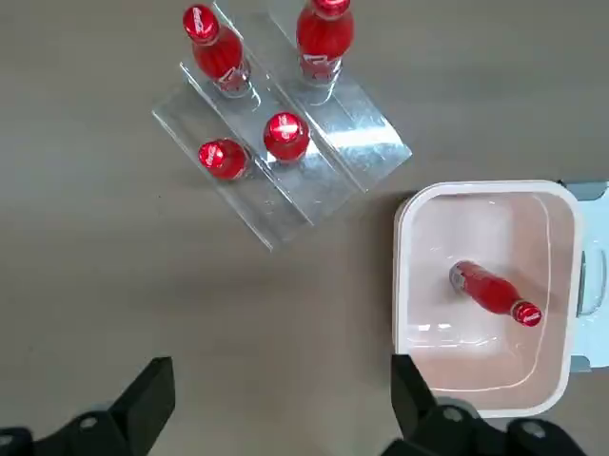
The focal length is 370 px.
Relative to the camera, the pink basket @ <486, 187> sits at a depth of 46cm.
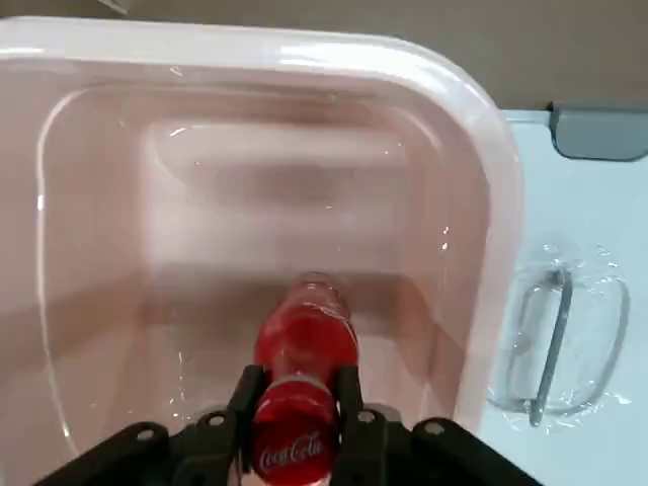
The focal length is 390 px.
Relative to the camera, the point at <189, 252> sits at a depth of 30cm.
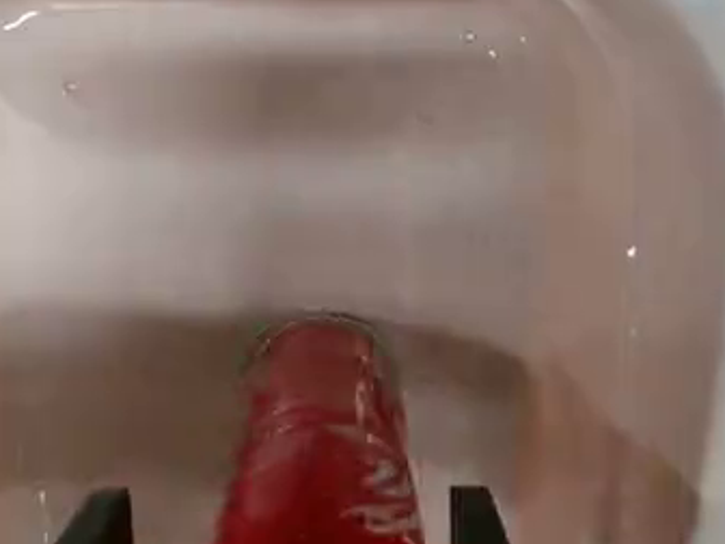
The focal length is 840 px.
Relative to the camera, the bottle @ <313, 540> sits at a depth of 12cm.
